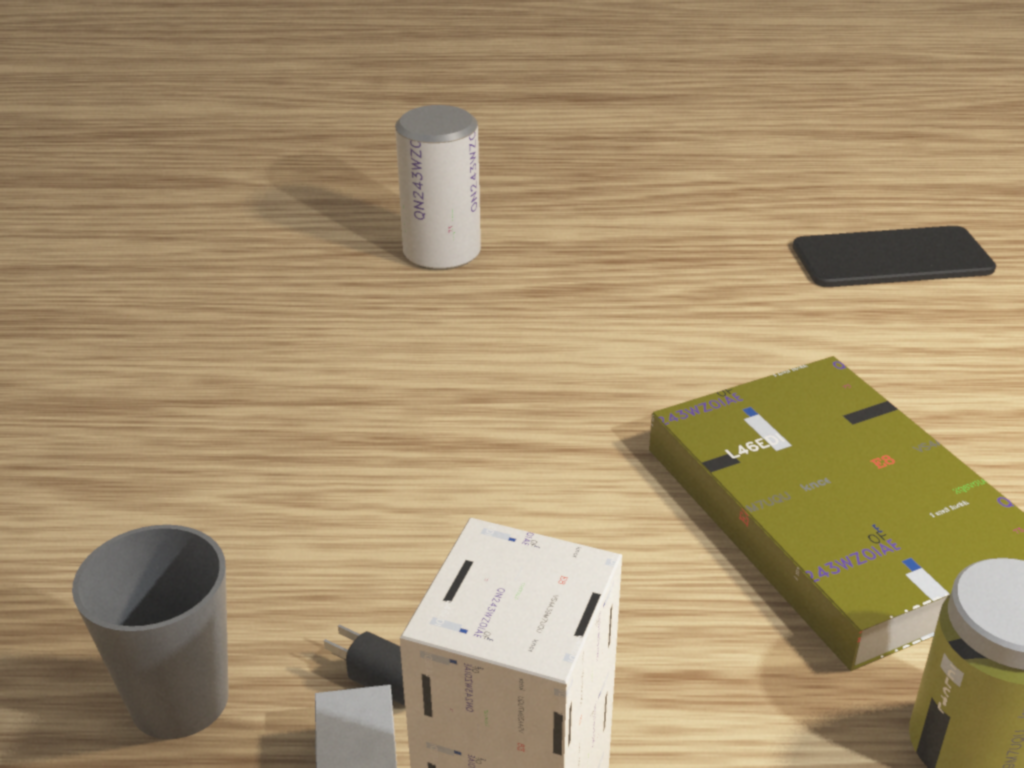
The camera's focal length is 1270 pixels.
**Question:** What's the depth to the phone seen at [892, 256], in inches? No need to be exact.
**Answer:** 42

**Question:** The book seen at [837, 502]: more than 20 inches from the lens or not? Answer yes or no.
**Answer:** Yes.

**Question:** What depth would a depth sensor at the camera report for the plug seen at [371, 661], in inches? No need to be exact.
**Answer:** 27

**Question:** Which lies at the greater depth: the point at [832, 431] or the can seen at [439, 186]?
**Answer:** can seen at [439, 186]

